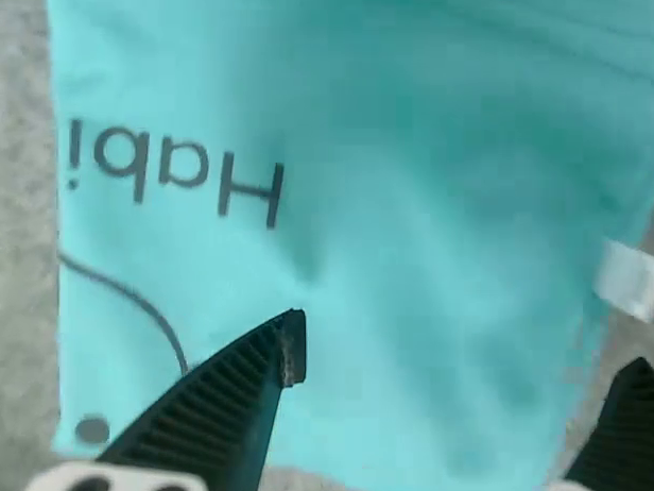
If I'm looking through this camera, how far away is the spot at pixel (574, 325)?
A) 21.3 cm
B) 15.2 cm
B
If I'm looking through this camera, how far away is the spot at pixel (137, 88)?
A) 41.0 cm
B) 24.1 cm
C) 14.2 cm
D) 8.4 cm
C
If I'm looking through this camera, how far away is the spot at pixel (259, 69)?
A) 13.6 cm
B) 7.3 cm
A
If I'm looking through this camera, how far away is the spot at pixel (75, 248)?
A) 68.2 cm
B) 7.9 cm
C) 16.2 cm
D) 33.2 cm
C
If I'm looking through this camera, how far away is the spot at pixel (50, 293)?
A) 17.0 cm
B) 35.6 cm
A
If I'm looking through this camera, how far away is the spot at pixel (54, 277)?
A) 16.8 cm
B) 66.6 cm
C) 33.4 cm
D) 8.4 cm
A
